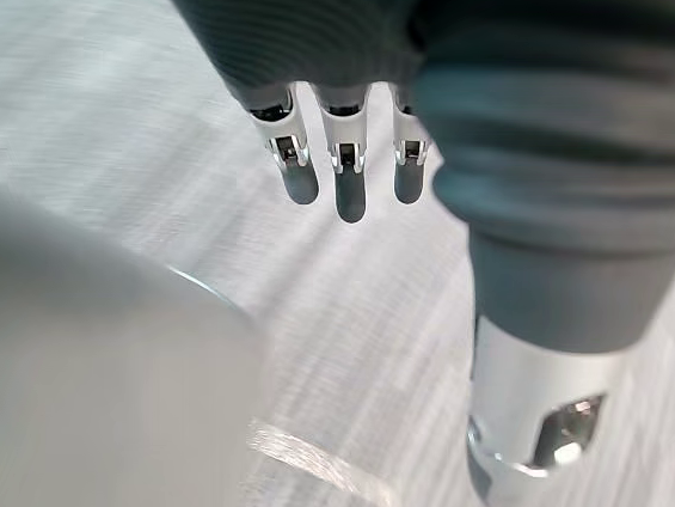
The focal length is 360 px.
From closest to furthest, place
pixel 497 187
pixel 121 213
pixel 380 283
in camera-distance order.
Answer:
pixel 497 187, pixel 121 213, pixel 380 283

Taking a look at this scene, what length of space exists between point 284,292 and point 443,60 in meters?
0.54

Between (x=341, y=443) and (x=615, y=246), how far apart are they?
62.4 cm

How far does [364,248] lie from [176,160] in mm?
321

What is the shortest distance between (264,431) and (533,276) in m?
0.57

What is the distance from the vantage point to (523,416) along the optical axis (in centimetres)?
6.2

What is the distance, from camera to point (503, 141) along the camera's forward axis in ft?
0.17

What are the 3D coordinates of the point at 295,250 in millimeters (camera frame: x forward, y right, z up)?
(593, -67, 4)

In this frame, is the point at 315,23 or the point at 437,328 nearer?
the point at 315,23

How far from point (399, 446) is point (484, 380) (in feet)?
2.14

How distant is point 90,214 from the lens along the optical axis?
19.33 inches

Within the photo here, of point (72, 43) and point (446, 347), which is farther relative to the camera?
point (446, 347)

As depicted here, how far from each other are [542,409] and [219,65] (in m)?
0.09

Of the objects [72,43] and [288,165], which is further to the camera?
[72,43]

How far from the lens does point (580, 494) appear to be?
0.84 m

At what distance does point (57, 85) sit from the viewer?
49.8cm

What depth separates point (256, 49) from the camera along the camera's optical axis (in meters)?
0.07

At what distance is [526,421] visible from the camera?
6.2 centimetres

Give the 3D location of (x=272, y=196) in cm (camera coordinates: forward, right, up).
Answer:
(58.9, -10.1, 9.0)

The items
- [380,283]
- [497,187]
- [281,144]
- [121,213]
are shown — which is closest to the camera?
[497,187]

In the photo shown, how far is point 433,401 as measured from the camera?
26.43 inches

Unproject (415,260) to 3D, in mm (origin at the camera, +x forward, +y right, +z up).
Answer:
(687, 151, -13)

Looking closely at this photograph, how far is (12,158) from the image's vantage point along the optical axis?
0.47 metres
